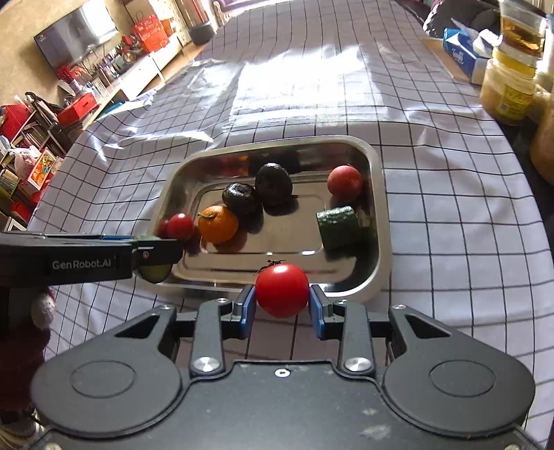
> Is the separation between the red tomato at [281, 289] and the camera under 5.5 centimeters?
No.
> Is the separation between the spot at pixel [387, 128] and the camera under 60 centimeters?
Yes.
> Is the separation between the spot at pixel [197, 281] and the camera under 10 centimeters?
No.
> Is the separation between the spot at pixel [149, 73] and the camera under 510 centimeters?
Yes.
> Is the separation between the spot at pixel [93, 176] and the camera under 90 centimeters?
Yes.
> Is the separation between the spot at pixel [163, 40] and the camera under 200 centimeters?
No.
